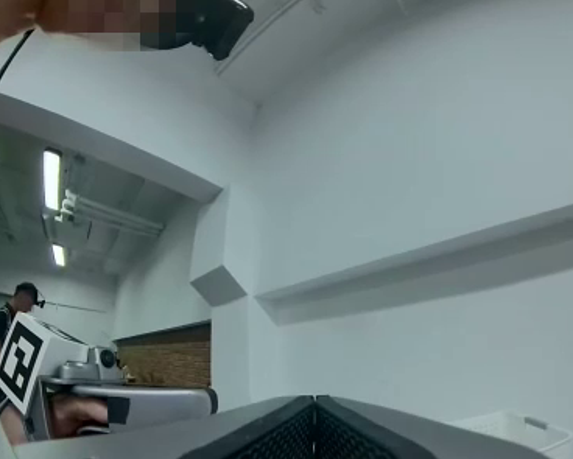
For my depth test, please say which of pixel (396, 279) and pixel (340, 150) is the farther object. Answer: pixel (340, 150)
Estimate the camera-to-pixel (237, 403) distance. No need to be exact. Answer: ~99 cm
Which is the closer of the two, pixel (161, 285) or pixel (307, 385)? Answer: pixel (307, 385)
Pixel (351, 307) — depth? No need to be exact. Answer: ~96 cm
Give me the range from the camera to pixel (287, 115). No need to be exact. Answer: ~163 cm
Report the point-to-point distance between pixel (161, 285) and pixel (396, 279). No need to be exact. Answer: ~261 cm
